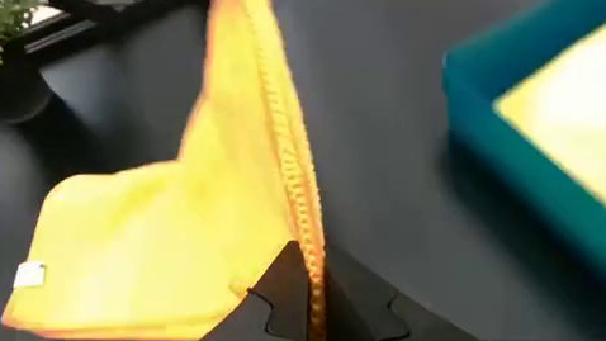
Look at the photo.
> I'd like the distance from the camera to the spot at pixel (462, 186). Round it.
That's 30 centimeters.
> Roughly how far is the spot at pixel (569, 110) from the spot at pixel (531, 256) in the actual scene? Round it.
Straight line: 9 centimeters.
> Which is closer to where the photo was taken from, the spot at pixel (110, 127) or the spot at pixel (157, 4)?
Looks like the spot at pixel (110, 127).
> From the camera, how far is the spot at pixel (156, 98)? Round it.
That's 43 centimeters.
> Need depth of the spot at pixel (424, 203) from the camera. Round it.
Somewhere near 30 centimeters.
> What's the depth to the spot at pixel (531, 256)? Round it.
Maybe 26 centimeters.
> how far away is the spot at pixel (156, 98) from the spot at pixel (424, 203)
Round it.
It's about 29 centimeters.
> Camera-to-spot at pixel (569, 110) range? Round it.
I'd say 27 centimeters.
